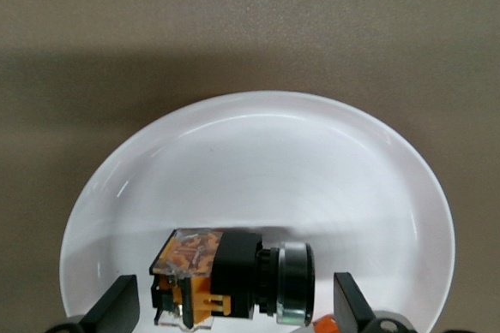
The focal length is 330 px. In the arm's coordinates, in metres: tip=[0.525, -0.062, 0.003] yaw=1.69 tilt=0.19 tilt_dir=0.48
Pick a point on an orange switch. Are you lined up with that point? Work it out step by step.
Orange switch: at (231, 277)
Where the gripper would land: (235, 279)
Error right in the picture ≈ -0.002 m
Error up in the picture ≈ 0.021 m
Picture right, in the arm's axes = (cos(yaw), sin(yaw)) = (cos(1.69), sin(1.69)) = (-0.119, 0.993)
Picture up, in the arm's axes = (-sin(yaw), cos(yaw)) = (-0.993, -0.119)
Move = error right × picture right + error up × picture up = -0.002 × (-0.119, 0.993) + 0.021 × (-0.993, -0.119) = (-0.021, -0.004) m
New position = tip + move = (0.525, -0.062) + (-0.021, -0.004) = (0.504, -0.066) m
Distance to move = √((-0.021)² + (-0.004)²) = 0.021 m
Lined up (within 0.02 m)? 0.021 ≥ 0.02, so no
